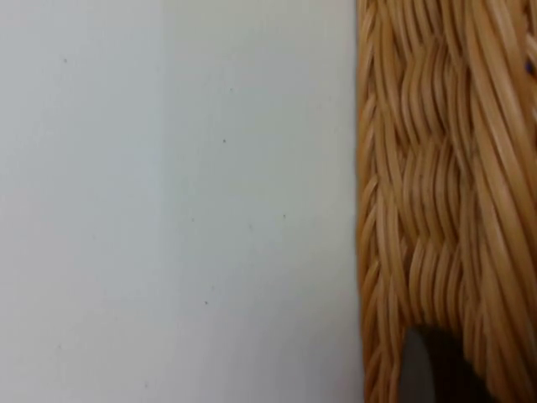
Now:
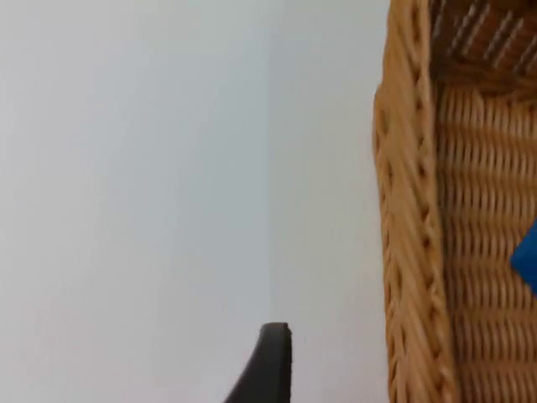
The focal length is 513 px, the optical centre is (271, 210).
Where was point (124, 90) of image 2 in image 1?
out of view
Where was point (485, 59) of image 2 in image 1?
out of view
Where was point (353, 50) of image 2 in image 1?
out of view
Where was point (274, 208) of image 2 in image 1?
out of view
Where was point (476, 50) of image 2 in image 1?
out of view
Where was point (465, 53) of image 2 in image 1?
out of view
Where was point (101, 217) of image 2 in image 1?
out of view
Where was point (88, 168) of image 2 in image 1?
out of view
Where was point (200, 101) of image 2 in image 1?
out of view
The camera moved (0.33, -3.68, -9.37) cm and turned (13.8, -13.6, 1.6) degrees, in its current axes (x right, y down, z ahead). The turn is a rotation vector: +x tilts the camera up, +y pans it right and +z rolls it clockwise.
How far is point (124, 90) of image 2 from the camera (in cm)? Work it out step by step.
Match in image 1: out of view, so can't triangulate
Depth ≈ 24.1 cm
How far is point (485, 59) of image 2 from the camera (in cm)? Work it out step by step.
Match in image 1: out of view, so can't triangulate
Depth ≈ 29.1 cm
